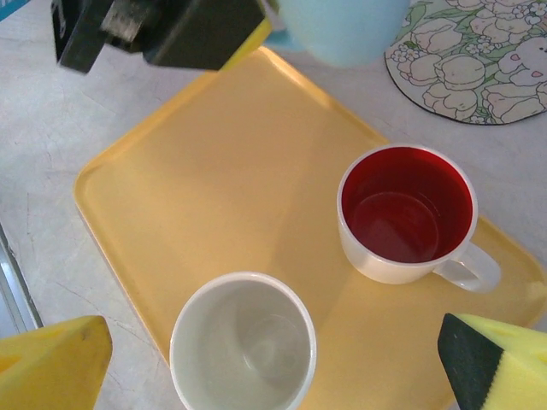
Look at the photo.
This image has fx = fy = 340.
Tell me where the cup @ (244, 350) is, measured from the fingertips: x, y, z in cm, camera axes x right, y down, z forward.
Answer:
(-2.2, 8.0, 17.4)
